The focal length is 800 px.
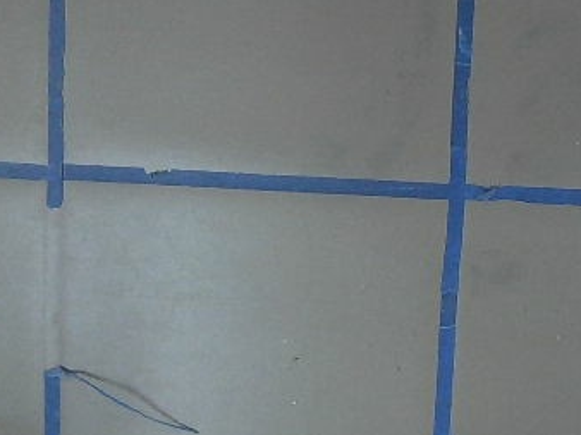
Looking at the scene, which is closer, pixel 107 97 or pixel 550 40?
pixel 550 40

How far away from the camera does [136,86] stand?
49.5cm

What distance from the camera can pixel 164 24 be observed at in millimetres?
488

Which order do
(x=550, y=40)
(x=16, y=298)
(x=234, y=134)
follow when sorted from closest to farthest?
(x=550, y=40) < (x=234, y=134) < (x=16, y=298)

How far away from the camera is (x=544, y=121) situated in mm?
463

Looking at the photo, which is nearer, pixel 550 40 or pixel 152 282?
pixel 550 40

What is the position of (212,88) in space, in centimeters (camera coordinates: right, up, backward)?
(-4.6, 7.7, -48.8)

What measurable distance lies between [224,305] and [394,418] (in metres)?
0.128

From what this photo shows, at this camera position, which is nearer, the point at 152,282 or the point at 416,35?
the point at 416,35

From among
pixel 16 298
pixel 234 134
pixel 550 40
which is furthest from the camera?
pixel 16 298

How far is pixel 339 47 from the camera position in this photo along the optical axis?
0.475m

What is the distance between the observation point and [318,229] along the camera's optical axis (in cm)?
49.0

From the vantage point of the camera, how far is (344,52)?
18.68 inches

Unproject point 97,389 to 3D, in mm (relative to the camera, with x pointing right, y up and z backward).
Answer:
(-120, -108, -521)

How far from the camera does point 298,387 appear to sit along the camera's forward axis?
0.504m

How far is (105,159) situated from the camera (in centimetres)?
50.3

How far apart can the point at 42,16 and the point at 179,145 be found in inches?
4.34

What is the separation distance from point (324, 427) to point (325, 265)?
103 mm

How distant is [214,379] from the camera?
511mm

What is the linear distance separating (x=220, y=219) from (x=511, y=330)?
0.627 ft

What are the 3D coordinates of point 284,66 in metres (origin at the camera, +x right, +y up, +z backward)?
(-0.003, 0.090, -0.481)

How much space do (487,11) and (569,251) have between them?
0.153m

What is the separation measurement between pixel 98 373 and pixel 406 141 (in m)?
0.241
